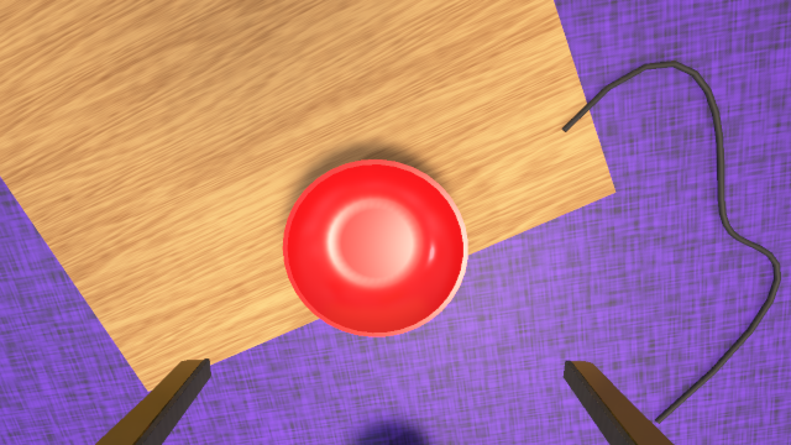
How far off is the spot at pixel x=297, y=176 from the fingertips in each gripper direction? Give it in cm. 6.1 left, 3.6 up, 15.9 forward
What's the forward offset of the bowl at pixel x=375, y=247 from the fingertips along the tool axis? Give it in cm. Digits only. 15.4
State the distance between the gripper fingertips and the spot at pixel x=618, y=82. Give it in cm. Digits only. 23.0
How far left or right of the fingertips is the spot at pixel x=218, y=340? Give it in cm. 12.6 left
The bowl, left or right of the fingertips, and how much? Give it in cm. 1.0 left
